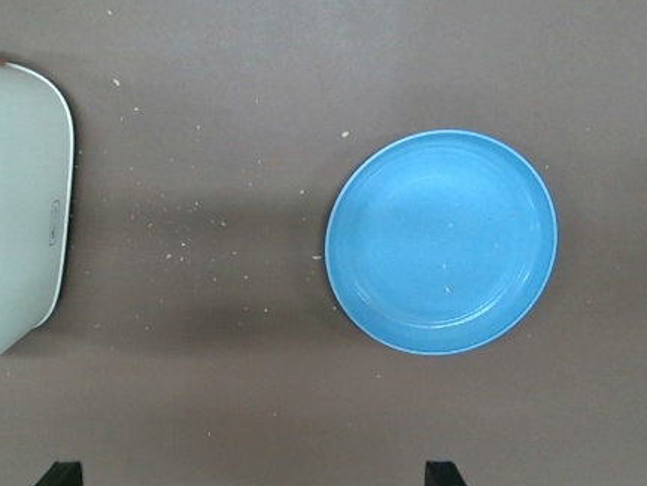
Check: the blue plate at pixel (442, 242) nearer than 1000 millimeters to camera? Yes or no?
yes

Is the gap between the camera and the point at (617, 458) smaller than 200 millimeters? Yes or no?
no

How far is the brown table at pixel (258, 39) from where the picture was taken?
approximately 474 millimeters

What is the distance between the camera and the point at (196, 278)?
approximately 519 millimeters

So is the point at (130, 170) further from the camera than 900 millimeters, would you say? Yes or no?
no

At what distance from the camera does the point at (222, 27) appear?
approximately 470 millimeters

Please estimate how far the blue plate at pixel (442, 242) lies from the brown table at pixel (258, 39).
approximately 233 millimeters

